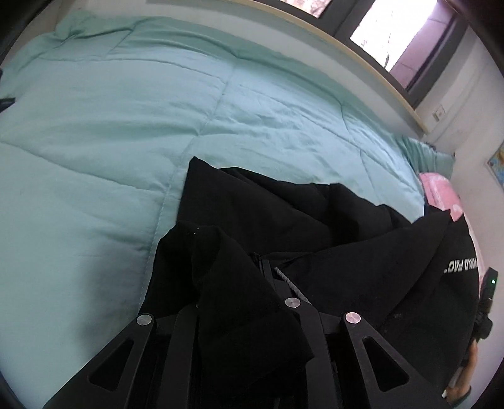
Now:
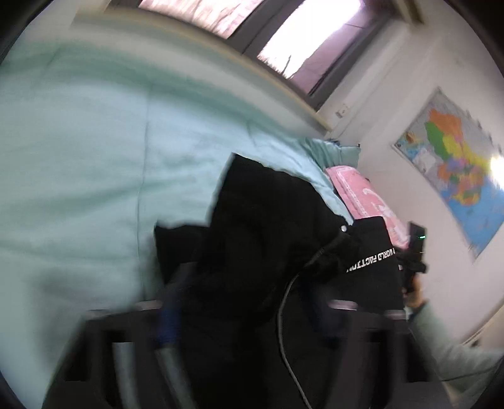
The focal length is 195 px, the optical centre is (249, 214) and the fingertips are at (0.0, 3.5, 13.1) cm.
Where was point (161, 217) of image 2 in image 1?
[211, 156]
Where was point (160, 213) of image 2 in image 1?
[212, 153]
